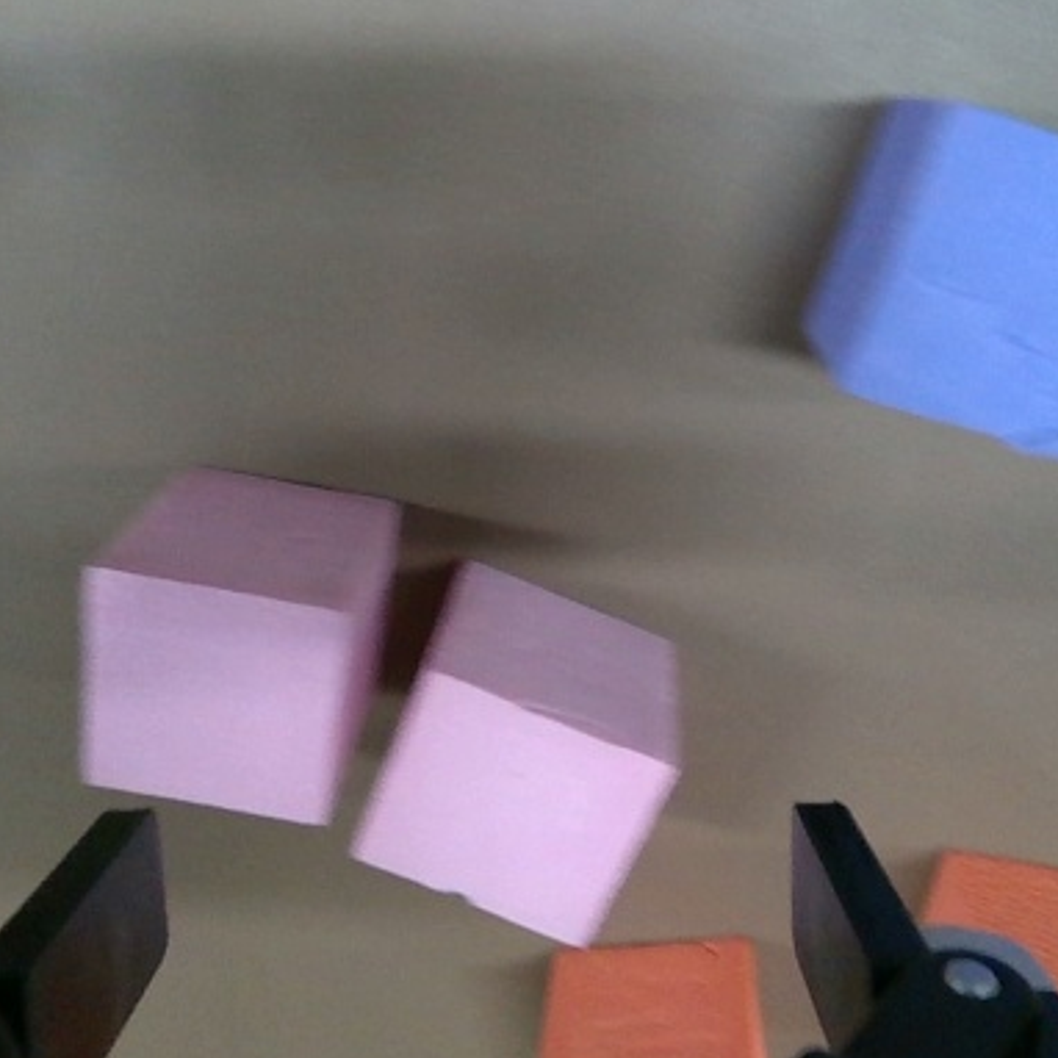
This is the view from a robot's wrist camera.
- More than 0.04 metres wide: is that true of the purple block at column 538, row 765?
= Yes
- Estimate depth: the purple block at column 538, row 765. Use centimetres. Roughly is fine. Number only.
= 25
